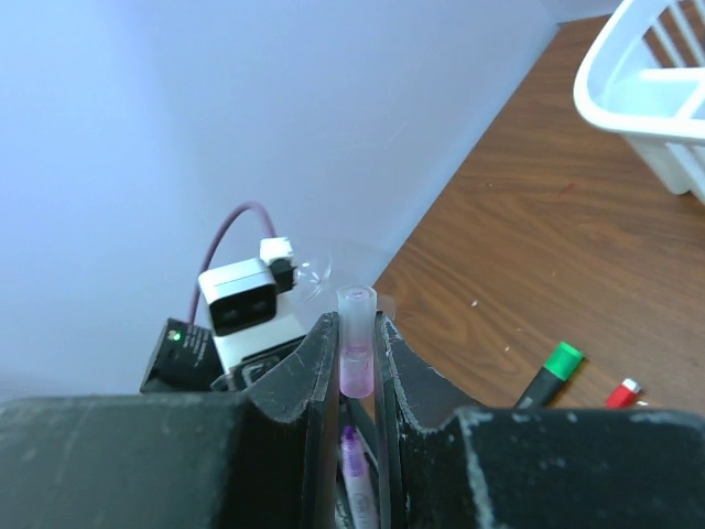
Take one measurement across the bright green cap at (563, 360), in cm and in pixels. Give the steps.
Real span: about 3.2 cm
Opposite edges: (554, 373), (573, 348)
Span in pixels = sqrt((573 - 554)^2 + (373 - 348)^2) = 31 px
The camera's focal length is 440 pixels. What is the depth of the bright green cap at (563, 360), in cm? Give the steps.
Distance from the camera = focal length * real span / span in pixels = 440 * 3.2 / 31 = 45.4 cm
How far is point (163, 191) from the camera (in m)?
0.63
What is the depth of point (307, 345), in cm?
11.1
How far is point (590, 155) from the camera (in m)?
0.55
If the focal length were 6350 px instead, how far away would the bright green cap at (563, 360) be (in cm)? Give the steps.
Distance from the camera = focal length * real span / span in pixels = 6350 * 3.2 / 31 = 655.5 cm
